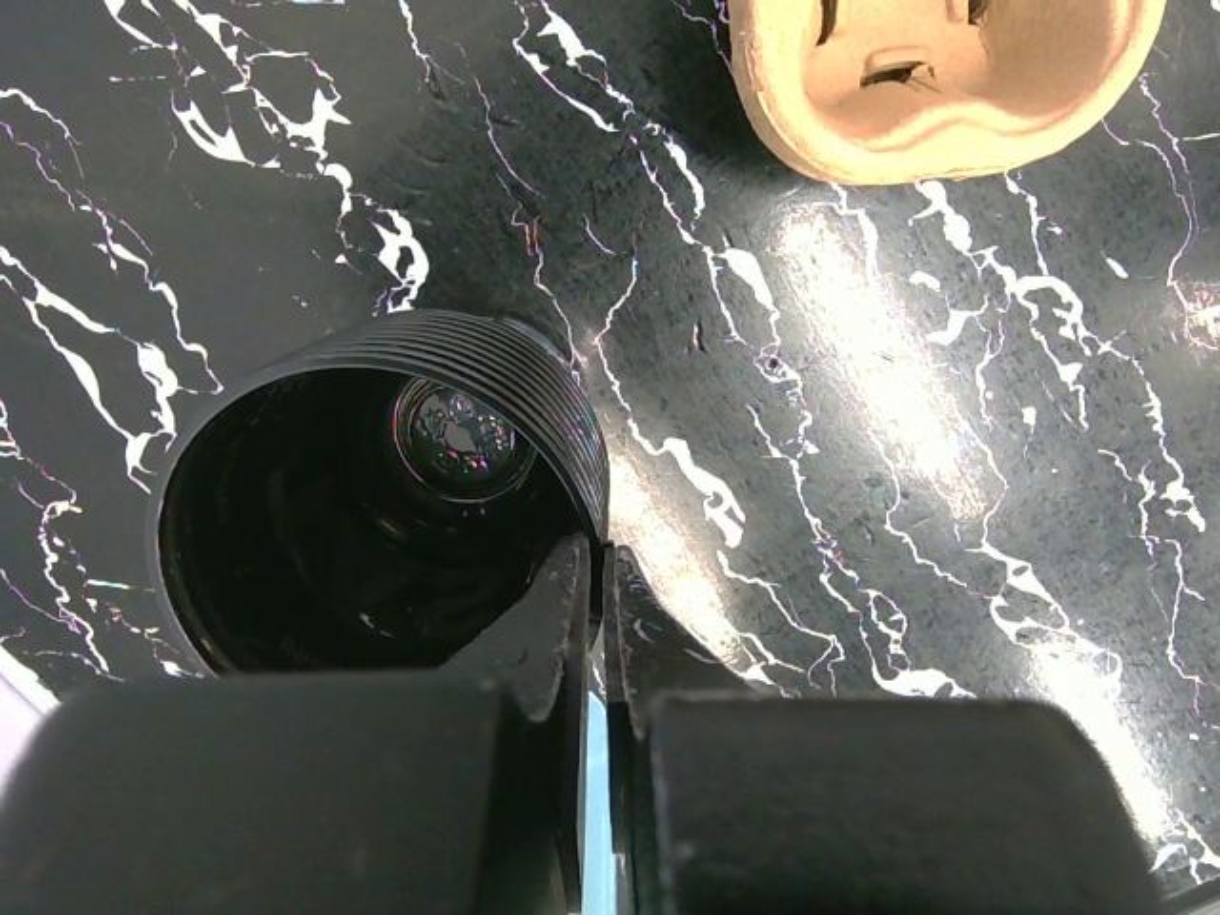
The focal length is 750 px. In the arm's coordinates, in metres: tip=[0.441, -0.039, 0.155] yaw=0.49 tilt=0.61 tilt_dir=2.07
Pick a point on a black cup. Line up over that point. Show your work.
Black cup: at (286, 515)
Spot straight below the gripper: (608, 422)
Error right in the picture ≈ -0.080 m
Error up in the picture ≈ -0.004 m
Picture right, in the arm's axes = (cos(yaw), sin(yaw)) = (cos(0.49), sin(0.49)) = (0.882, 0.471)
Picture up, in the arm's axes = (-sin(yaw), cos(yaw)) = (-0.471, 0.882)
Move = error right × picture right + error up × picture up = -0.080 × (0.882, 0.471) + (-0.004) × (-0.471, 0.882) = (-0.069, -0.041) m
New position = tip + move = (0.441, -0.039) + (-0.069, -0.041) = (0.372, -0.080) m
Length of the move = √((-0.069)² + (-0.041)²) = 0.080 m
Lined up before the move (within 0.02 m)? 0.080 ≥ 0.02, so no
